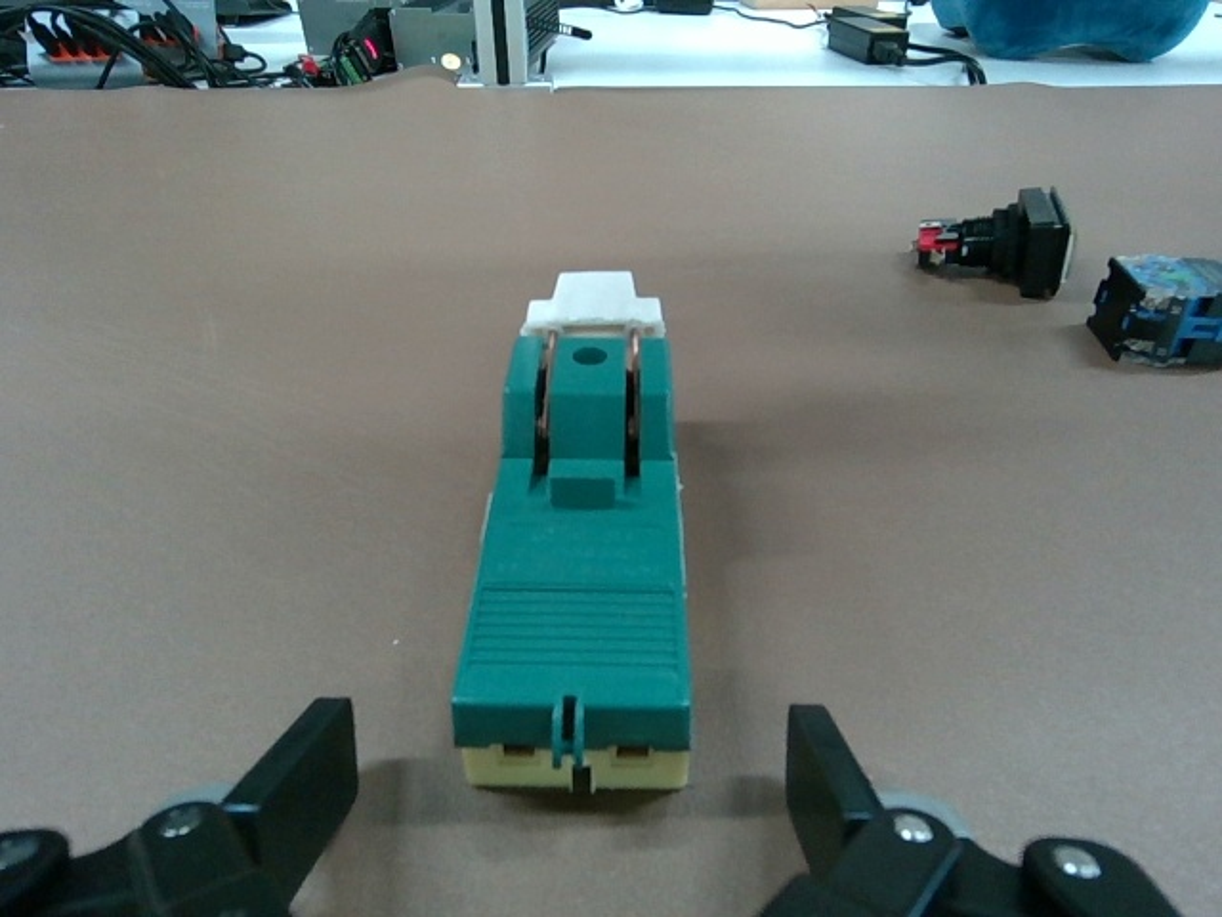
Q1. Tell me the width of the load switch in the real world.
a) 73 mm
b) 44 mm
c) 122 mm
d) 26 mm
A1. b

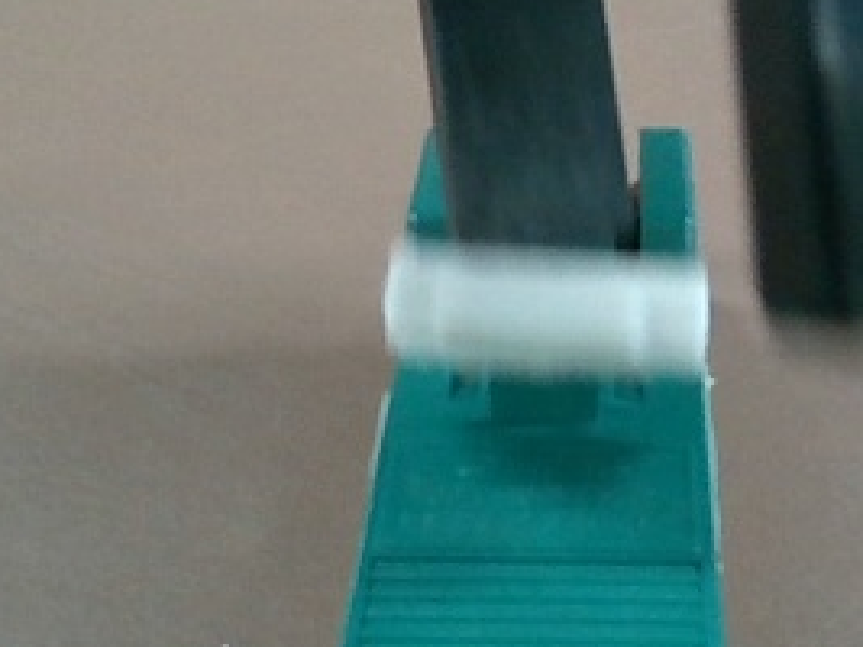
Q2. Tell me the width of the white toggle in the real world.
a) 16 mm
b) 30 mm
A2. a

